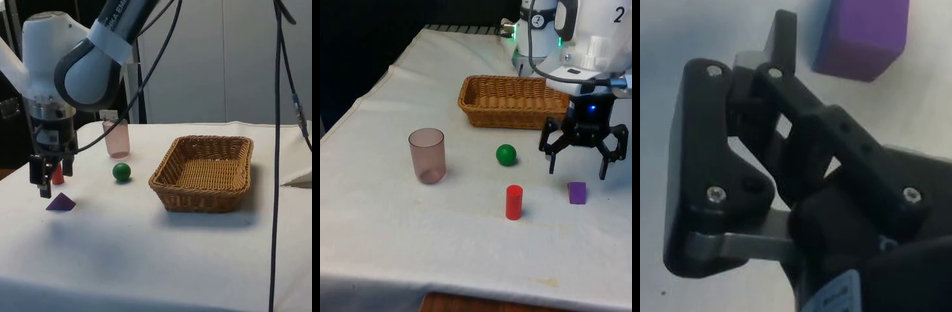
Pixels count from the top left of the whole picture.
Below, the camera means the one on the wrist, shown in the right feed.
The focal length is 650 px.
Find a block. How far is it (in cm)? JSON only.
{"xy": [863, 12], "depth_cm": 25.6}
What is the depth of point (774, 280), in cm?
36.1
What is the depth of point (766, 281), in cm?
36.1
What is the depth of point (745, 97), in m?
0.182
